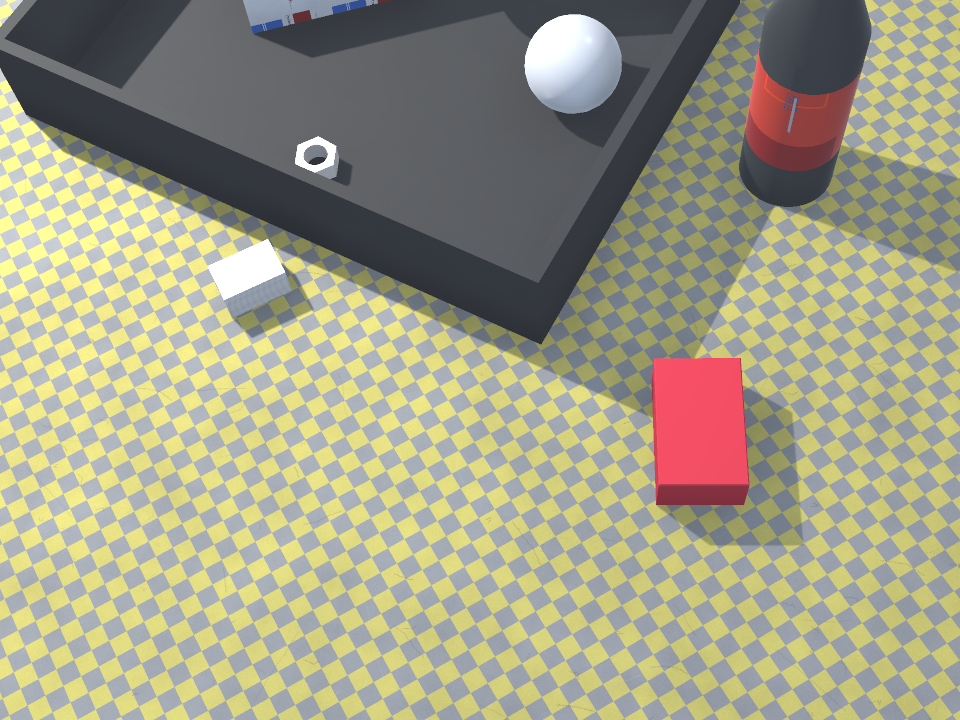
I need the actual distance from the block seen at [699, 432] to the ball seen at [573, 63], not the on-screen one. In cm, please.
They're about 25.4 cm apart.
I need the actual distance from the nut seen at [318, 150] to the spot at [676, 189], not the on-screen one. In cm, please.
They're about 23.7 cm apart.
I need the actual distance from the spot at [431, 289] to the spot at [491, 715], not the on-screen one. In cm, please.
They're about 26.6 cm apart.
